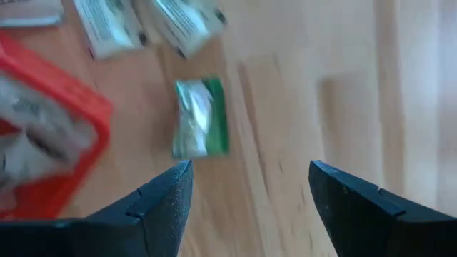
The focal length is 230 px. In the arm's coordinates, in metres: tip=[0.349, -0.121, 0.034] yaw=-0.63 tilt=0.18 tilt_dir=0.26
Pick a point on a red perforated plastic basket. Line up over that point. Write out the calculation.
Red perforated plastic basket: at (43, 196)
Spot straight below the gripper: (241, 143)
Gap right in the picture ≈ -0.122 m
Gap up in the picture ≈ -0.028 m
Picture right, in the arm's axes = (cos(yaw), sin(yaw)) = (cos(-0.63), sin(-0.63)) = (0.808, -0.589)
Picture up, in the arm's axes = (-sin(yaw), cos(yaw)) = (0.589, 0.808)
Move = gap right · picture right + gap up · picture up = -0.122 · (0.808, -0.589) + (-0.028) · (0.589, 0.808) = (-0.115, 0.049) m
New position = tip + move = (0.349, -0.121) + (-0.115, 0.049) = (0.234, -0.072) m
Distance to move = √((-0.115)² + 0.049²) = 0.125 m
Lined up to begin with (within 0.02 m)? 0.125 ≥ 0.02, so no
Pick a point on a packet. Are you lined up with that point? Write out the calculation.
Packet: at (116, 36)
Spot straight below the gripper: (241, 143)
Gap right in the picture ≈ -0.069 m
Gap up in the picture ≈ 0.064 m
Picture right, in the arm's axes = (cos(yaw), sin(yaw)) = (cos(-0.63), sin(-0.63)) = (0.808, -0.589)
Picture up, in the arm's axes = (-sin(yaw), cos(yaw)) = (0.589, 0.808)
Move = gap right · picture right + gap up · picture up = -0.069 · (0.808, -0.589) + 0.064 · (0.589, 0.808) = (-0.018, 0.092) m
New position = tip + move = (0.349, -0.121) + (-0.018, 0.092) = (0.331, -0.029) m
Distance to move = √((-0.018)² + 0.092²) = 0.094 m
Lined up (within 0.02 m)? 0.094 ≥ 0.02, so no
